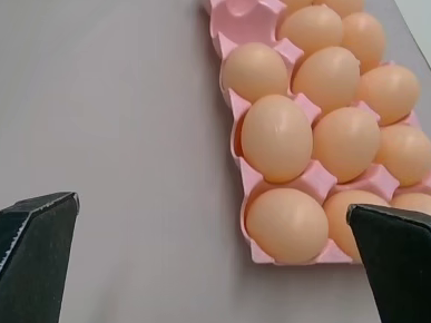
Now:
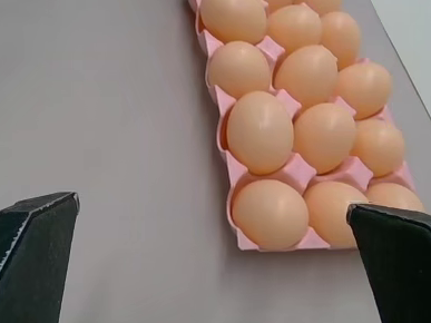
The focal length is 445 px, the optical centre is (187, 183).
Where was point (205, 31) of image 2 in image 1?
[220, 33]
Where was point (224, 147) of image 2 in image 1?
[238, 154]
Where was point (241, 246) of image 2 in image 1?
[255, 259]
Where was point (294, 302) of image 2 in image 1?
[313, 320]
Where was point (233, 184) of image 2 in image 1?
[247, 193]
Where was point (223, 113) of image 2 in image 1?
[237, 117]
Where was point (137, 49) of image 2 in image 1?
[149, 53]
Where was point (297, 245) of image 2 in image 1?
[317, 259]
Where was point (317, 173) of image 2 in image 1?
[338, 181]
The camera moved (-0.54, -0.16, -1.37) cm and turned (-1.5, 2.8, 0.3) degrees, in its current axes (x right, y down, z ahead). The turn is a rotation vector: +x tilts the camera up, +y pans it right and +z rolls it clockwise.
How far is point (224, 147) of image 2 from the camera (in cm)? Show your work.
Same point in image 1: (238, 154)
Lens distortion: small
Without the rotation = (238, 154) rotated by (1.5, -2.8, -0.3) degrees = (216, 142)
Disparity in x = 216 - 224 = -8 px, too small to triangulate
Estimated depth ≈ 26.1 cm
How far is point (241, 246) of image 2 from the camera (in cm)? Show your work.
Same point in image 1: (255, 259)
Lens distortion: small
Without the rotation = (255, 259) rotated by (1.5, -2.8, -0.3) degrees = (233, 246)
Disparity in x = 233 - 241 = -8 px, too small to triangulate
Estimated depth ≈ 22.7 cm
